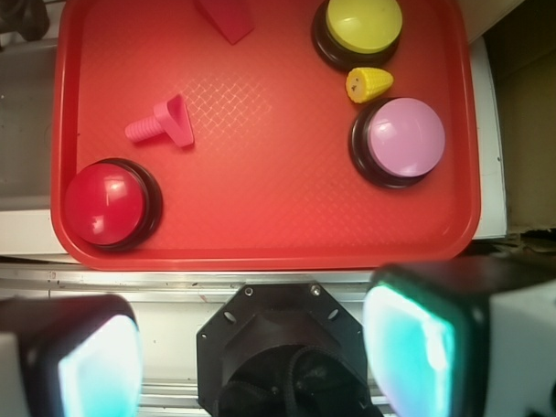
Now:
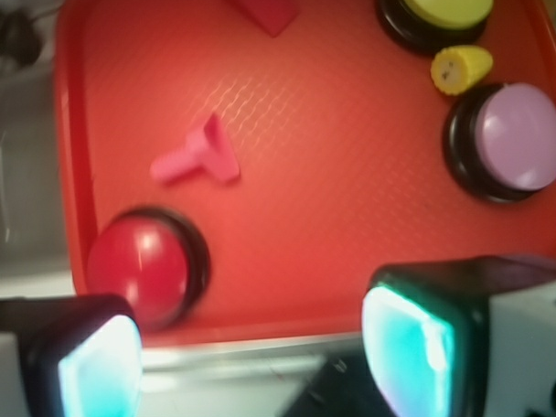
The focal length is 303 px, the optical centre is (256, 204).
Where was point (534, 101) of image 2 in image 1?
[415, 112]
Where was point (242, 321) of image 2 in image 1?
[182, 257]
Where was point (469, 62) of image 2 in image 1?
[368, 79]
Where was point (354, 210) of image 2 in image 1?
[277, 181]
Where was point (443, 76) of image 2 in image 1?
[352, 88]
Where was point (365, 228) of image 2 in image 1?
[283, 195]
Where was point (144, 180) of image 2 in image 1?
[118, 141]
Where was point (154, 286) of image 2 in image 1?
[115, 217]
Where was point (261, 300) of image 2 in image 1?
[199, 242]
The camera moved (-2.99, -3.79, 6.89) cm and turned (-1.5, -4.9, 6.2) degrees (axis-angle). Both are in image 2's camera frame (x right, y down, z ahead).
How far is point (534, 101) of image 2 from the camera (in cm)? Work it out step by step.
Match in image 1: (415, 112)
Lens distortion: too large to triangulate
Depth: about 18.1 cm
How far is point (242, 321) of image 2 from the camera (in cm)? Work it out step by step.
Match in image 1: (182, 257)
Lens distortion: small
With the camera's turn undone = (182, 257) rotated by (1.5, 4.9, -6.2) degrees = (215, 254)
Shift in y = 254 - 321 = -67 px
Pixels from centre = 254 - 204 = 50 px
Depth = (focal length * move down - pixels from centre * move ahead) / shift = (303 * (-3.79) - 50 * 6.89) / (-67) = (-1148.37 - 344.5) / (-67) = -1492.87 / (-67) = 22.3 cm
